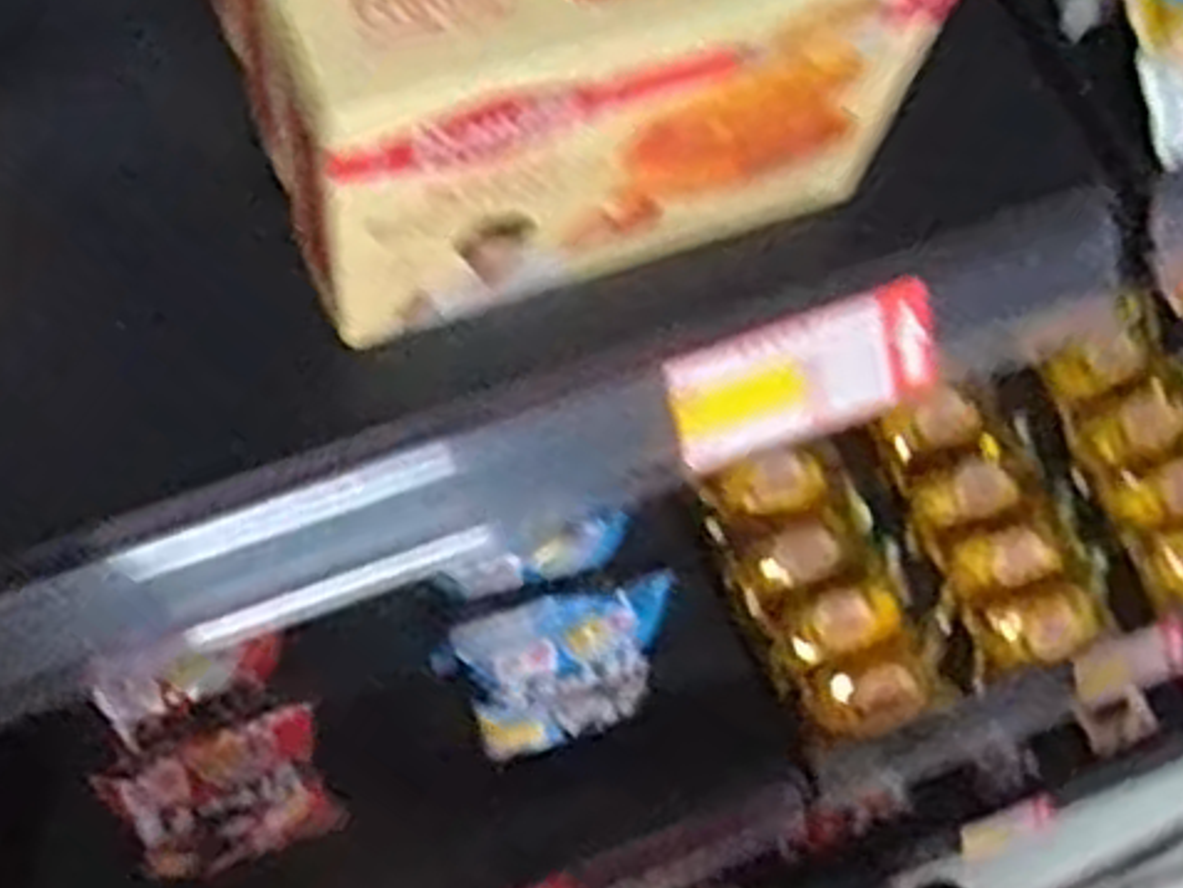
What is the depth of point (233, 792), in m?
0.862
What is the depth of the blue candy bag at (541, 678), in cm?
90.8
